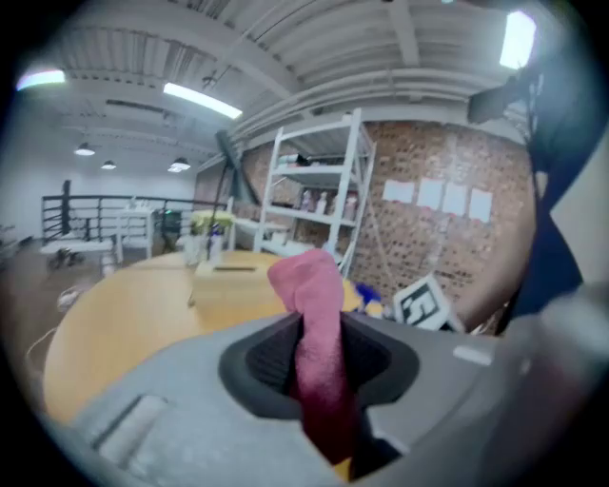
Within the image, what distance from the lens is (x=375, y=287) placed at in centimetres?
141.5

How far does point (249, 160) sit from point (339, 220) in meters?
2.754

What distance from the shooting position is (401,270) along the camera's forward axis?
127.3cm

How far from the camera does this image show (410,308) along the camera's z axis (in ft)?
0.483

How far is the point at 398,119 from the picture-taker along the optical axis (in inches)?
45.23

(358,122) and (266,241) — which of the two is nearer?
(358,122)

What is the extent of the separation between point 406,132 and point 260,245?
207.2cm

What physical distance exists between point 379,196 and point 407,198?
286 millimetres

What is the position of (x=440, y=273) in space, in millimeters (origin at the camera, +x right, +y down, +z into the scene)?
(1215, 303, 1065)

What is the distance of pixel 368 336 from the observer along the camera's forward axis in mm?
67

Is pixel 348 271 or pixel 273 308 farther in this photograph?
pixel 348 271

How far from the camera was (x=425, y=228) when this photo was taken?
3.728 ft

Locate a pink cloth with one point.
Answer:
[314, 324]

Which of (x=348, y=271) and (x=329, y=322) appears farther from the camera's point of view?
(x=348, y=271)

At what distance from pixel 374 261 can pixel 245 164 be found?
10.323 ft

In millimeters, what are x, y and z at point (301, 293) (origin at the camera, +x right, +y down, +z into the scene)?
(-7, 38, 101)

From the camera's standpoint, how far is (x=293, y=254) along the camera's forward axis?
4.504 feet

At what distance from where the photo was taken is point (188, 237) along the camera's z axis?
0.477 metres
